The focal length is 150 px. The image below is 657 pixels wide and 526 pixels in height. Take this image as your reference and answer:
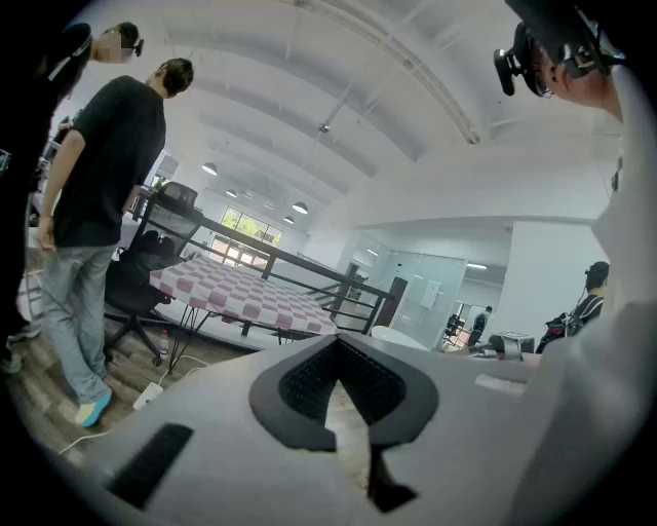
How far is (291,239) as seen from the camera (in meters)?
7.134

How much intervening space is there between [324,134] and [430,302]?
16.469ft

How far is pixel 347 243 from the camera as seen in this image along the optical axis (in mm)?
4669

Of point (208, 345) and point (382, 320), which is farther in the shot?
point (382, 320)

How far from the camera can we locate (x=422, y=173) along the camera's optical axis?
2.419 meters

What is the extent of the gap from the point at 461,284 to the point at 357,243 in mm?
3066

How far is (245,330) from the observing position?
1.432 metres

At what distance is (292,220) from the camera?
6.949 metres

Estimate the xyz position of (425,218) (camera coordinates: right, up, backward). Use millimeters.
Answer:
(1414, 666, -2094)

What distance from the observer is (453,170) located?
1.840 meters

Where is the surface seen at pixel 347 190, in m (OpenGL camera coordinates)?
(0.579, 2.605, -5.326)

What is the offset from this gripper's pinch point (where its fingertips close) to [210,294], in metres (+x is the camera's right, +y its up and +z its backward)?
(-0.618, -0.108, -0.557)

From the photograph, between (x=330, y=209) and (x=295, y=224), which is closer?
(x=330, y=209)

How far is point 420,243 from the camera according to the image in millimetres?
4309

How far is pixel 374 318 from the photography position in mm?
2062

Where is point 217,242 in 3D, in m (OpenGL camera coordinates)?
(-5.374, 0.919, -6.347)

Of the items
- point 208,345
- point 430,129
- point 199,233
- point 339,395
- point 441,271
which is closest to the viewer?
point 208,345

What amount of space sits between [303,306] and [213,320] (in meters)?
1.096

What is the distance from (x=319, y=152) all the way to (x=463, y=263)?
4.814 metres

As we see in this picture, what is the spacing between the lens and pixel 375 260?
5387 millimetres

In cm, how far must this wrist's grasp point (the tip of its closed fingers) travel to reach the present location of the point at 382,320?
233.5

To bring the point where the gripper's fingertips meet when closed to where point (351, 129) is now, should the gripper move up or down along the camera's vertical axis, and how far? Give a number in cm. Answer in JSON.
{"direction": "up", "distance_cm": 291.6}

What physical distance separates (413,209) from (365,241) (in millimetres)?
2942

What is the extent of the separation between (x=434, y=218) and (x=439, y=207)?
193mm

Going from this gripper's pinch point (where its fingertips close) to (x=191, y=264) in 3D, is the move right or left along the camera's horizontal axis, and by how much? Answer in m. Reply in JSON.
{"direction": "left", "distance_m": 0.942}

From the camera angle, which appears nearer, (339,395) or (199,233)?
(339,395)

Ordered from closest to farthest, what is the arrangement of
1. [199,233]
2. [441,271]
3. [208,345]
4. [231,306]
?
1. [231,306]
2. [208,345]
3. [441,271]
4. [199,233]
